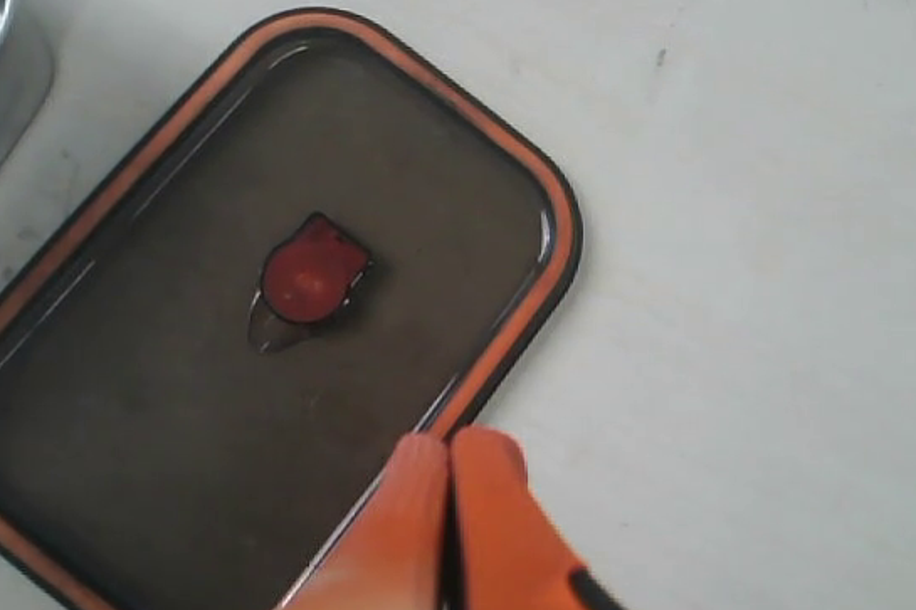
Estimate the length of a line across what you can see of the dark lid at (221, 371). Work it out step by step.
Actual size: about 22.5 cm
Edge pixels: (33, 579), (471, 98)
Apparent size = sqrt((471 - 33)^2 + (579 - 98)^2) = 651 px
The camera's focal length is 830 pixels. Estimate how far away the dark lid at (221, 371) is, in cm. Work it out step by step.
Depth = focal length * actual size / apparent size = 830 * 22.5 / 651 = 28.7 cm
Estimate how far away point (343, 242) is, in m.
0.30
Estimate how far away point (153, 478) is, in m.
0.29
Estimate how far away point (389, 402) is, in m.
0.30
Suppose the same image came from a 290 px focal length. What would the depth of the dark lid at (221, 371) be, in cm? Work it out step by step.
Depth = focal length * actual size / apparent size = 290 * 22.5 / 651 = 10.0 cm
